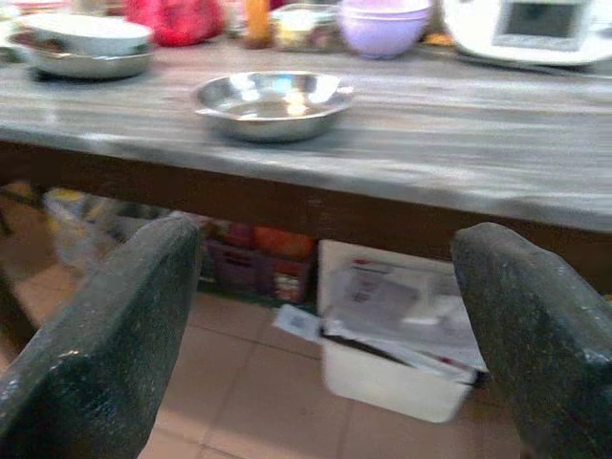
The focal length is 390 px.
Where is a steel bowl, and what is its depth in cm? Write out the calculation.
Pixel: (273, 101)
Endpoints: (195, 106), (350, 106)
Span in the image = 350 - 195 = 155 px
Physical span ≈ 14.3 cm
Distance = focal length · physical span / span in the image = 390 · 14.3 / 155 = 36.0 cm
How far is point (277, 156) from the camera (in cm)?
32.3
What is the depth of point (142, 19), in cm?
67.0
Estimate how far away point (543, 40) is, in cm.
54.4
